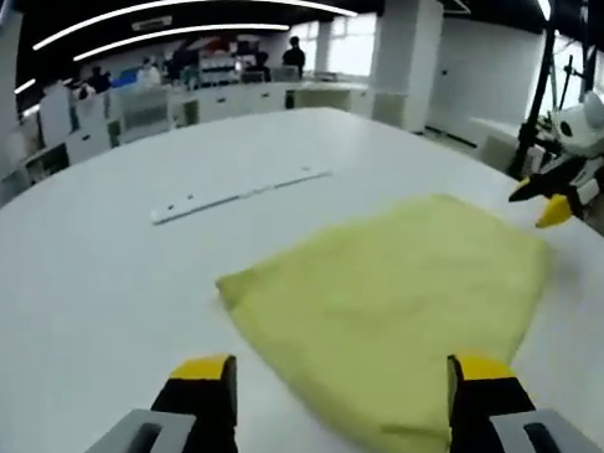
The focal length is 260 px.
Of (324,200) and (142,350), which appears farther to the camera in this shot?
(324,200)

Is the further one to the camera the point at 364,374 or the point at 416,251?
the point at 416,251

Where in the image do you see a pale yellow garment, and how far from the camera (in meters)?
[392, 303], 0.199 meters

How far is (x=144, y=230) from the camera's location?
0.299 m

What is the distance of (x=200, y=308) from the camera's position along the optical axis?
0.671 feet

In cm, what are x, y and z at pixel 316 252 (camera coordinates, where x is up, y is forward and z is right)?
(-2.5, 25.8, 1.5)

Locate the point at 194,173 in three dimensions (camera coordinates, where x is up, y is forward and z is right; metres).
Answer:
(0.097, 0.441, -0.196)

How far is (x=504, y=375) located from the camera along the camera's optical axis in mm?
66

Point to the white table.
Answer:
(82, 291)

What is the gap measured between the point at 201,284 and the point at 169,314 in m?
0.043

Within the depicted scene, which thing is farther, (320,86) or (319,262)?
(320,86)

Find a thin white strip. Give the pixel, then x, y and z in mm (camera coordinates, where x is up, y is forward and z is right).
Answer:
(237, 194), at (47, 370, -93)

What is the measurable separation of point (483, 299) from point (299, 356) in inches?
7.00

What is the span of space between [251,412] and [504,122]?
4938 millimetres

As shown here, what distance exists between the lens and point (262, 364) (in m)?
0.165

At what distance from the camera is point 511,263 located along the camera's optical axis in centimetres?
24.1

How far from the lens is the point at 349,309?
0.195 m

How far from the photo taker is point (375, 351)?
161mm

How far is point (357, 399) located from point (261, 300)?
0.110m

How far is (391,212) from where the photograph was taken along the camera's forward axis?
1.073 feet
